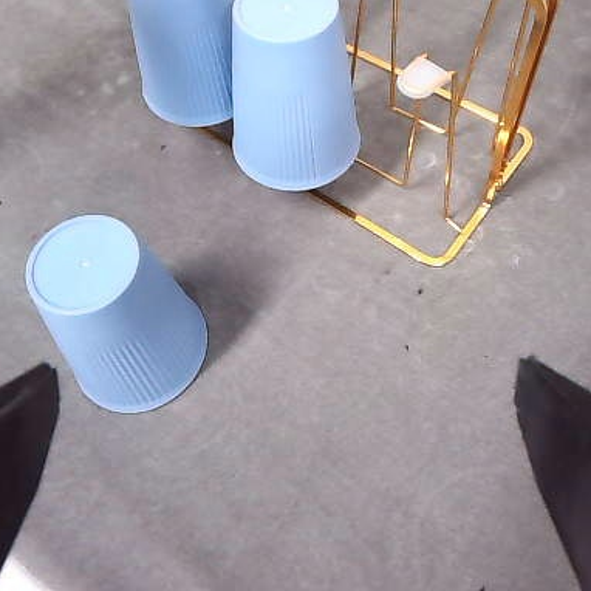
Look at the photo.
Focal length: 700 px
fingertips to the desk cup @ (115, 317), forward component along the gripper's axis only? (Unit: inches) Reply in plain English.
Only counting the approach direction, the desk cup @ (115, 317) is forward of the fingertip plane by 7.6 inches.
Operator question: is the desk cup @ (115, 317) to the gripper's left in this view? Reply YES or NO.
YES.
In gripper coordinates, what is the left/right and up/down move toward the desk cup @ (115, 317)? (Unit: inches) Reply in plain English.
In the gripper's frame, pointing the fingers straight at the desk cup @ (115, 317) calls for a shift of 3.2 inches to the left and 3.7 inches down.
